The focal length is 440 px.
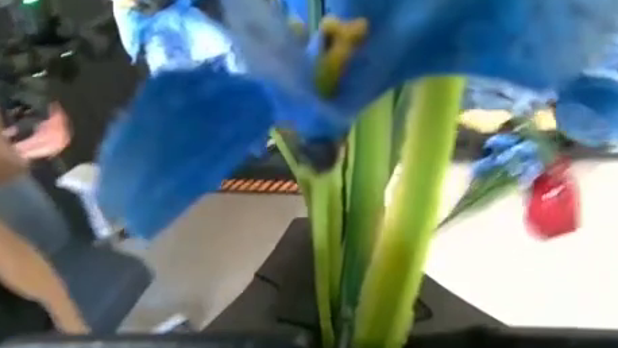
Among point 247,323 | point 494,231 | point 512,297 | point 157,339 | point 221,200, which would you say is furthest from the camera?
point 221,200

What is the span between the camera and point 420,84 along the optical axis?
0.203ft

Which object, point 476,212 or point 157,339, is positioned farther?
point 476,212

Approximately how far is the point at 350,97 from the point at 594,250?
0.657m

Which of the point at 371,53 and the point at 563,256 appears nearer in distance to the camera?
the point at 371,53

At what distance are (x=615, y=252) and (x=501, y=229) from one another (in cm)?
13.6

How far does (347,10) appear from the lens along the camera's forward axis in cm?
6.6

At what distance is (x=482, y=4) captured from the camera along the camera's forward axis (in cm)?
6.2

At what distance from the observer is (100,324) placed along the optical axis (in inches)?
45.20

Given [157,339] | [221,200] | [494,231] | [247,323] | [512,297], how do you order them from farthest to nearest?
[221,200], [494,231], [512,297], [247,323], [157,339]

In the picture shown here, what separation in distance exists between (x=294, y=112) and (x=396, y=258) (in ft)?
0.086

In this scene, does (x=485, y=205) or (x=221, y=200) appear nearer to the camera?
(x=485, y=205)

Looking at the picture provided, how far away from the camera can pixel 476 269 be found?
620mm

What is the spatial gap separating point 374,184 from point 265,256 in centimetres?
196.7

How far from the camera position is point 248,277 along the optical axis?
191.2 cm

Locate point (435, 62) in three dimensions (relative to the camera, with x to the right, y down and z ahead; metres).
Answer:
(0.018, -0.016, 0.064)

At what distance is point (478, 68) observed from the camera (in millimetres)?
64

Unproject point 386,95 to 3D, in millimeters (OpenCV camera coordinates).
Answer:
(11, -12, 66)

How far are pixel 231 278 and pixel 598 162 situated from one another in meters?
1.520

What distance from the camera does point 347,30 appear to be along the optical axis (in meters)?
0.065

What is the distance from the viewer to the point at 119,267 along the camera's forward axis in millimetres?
1282

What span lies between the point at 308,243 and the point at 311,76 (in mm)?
35

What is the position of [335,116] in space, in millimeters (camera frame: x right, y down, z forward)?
(4, -9, 67)
